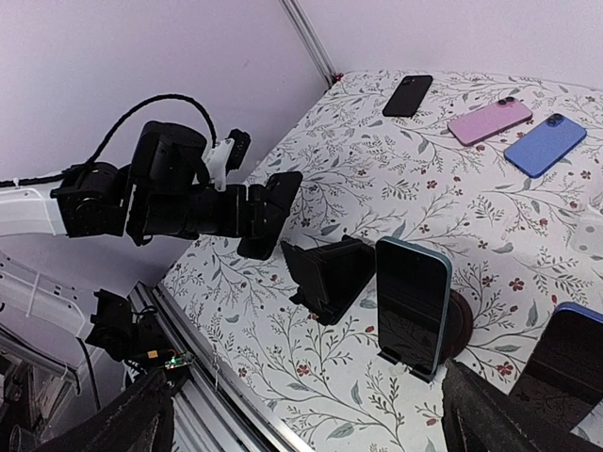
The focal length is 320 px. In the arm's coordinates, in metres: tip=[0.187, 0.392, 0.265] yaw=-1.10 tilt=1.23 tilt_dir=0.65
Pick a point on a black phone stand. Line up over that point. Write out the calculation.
Black phone stand: at (349, 268)
Where the gripper would land: (425, 428)
Error right in the image ~ -0.056 m
Error up in the image ~ 0.207 m
Image right, in the arm's axes = (cos(yaw), sin(yaw)) = (cos(-1.10), sin(-1.10)) = (0.454, -0.891)
Image up, in the arm's axes = (-sin(yaw), cos(yaw)) = (0.891, 0.454)
Move = error right * image right + error up * image up = -0.056 * (0.454, -0.891) + 0.207 * (0.891, 0.454) = (0.159, 0.144) m
Goal = tip + move = (0.187, 0.392) + (0.159, 0.144) = (0.346, 0.536) m
Length of the move = sqrt(0.159**2 + 0.144**2) = 0.215 m
Lined up already (within 0.02 m)? 0.215 >= 0.02, so no
